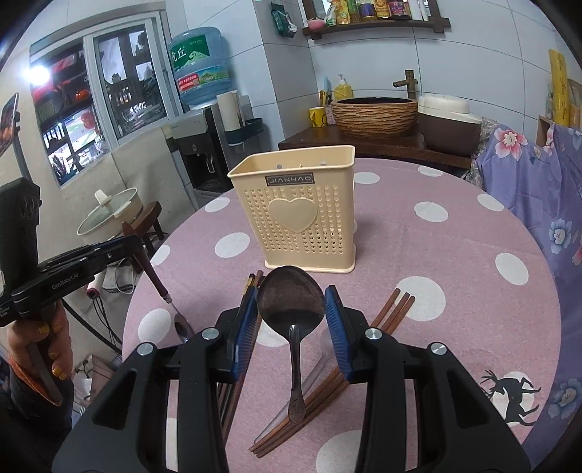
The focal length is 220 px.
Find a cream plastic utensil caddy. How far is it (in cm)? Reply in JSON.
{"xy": [295, 196], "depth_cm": 24.0}
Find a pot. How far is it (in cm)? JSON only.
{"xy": [102, 225], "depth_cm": 50.8}
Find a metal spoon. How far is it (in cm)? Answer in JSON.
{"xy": [291, 302], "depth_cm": 11.5}
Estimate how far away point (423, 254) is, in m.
0.289
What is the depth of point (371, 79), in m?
0.904
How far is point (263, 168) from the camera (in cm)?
30.0
